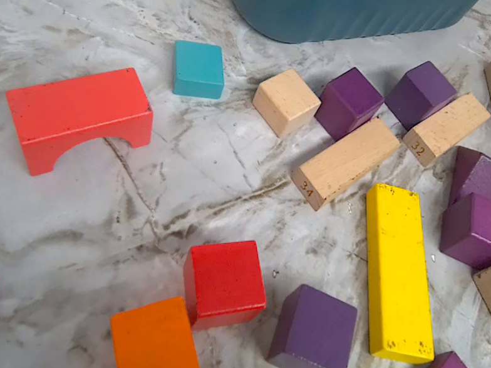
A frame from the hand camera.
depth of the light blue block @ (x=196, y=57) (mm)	248
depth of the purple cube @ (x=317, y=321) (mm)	191
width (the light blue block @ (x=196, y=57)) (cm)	2.7
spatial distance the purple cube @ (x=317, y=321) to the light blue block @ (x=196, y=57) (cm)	15.2
